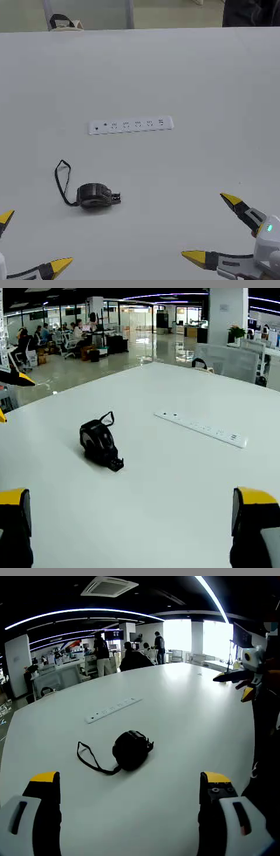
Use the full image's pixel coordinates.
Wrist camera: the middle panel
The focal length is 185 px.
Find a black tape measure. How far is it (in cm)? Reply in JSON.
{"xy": [99, 440], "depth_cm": 36.6}
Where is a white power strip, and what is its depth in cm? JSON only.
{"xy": [201, 428], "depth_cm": 50.1}
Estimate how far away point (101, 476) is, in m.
0.354
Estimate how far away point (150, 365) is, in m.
1.159
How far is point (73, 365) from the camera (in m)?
4.327
